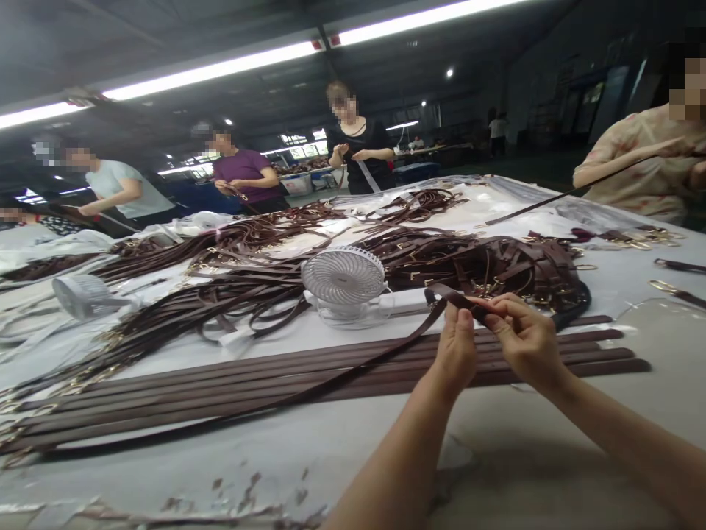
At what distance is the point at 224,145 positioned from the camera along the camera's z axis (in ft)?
5.948

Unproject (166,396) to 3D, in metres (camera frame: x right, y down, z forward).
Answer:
(-0.331, 0.319, 0.483)

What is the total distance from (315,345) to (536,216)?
888 mm

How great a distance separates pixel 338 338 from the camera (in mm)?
499

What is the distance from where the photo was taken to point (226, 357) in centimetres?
54.1

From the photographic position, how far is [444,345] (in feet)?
0.849

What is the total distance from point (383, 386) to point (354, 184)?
188.4 cm

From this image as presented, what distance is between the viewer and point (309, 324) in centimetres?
56.1

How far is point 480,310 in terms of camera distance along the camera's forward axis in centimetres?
25.2

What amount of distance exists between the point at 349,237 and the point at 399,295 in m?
0.618

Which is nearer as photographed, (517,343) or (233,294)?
(517,343)

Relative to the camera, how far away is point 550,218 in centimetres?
68.9

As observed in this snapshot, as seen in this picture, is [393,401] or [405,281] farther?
[405,281]

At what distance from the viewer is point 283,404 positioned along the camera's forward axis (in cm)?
37.6

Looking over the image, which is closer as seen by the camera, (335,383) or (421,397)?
(421,397)

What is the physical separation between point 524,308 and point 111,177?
3125 mm

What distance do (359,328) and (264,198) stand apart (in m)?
2.062

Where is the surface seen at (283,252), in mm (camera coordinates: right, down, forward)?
(-278, -68, 1033)

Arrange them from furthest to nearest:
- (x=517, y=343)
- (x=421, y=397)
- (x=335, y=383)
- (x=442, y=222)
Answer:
(x=442, y=222)
(x=335, y=383)
(x=421, y=397)
(x=517, y=343)

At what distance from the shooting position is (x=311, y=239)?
1.139m

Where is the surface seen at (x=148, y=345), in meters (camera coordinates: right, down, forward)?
(-0.494, 0.266, 0.665)

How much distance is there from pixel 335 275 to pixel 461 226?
0.626 metres

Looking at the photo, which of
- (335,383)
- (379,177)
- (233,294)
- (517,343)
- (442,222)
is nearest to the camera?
(517,343)
